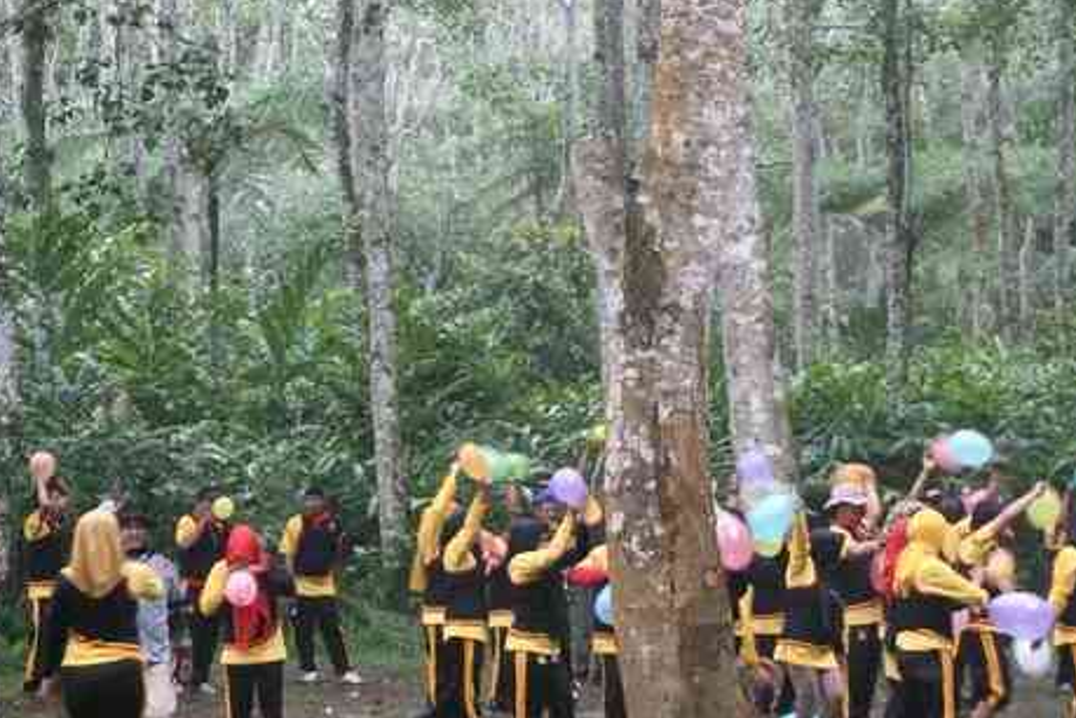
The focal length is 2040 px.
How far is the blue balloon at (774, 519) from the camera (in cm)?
1085.9
